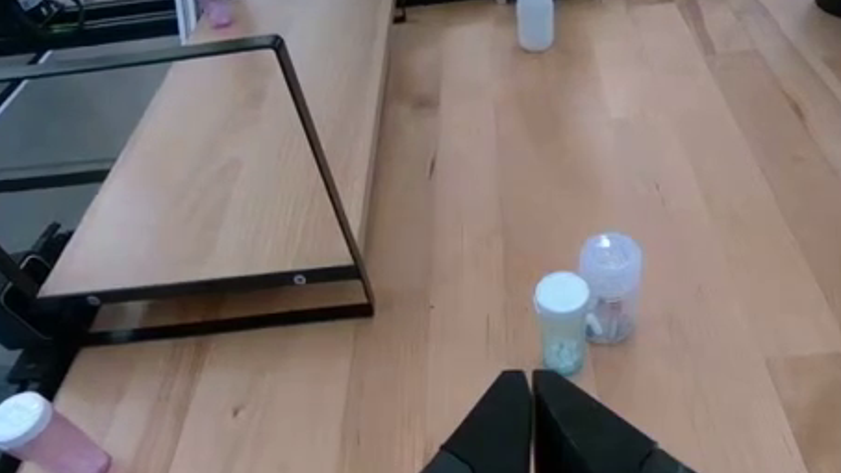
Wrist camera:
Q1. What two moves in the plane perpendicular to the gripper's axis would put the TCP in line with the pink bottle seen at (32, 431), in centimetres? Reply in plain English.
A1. To line the gripper up with the pink bottle seen at (32, 431) in its own frame, it should move 22.7 cm to the left and 10.7 cm down.

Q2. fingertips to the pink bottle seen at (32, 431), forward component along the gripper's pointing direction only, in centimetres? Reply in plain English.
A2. In the pointing direction, the distance still to close between the jaws and the pink bottle seen at (32, 431) is 14.5 cm.

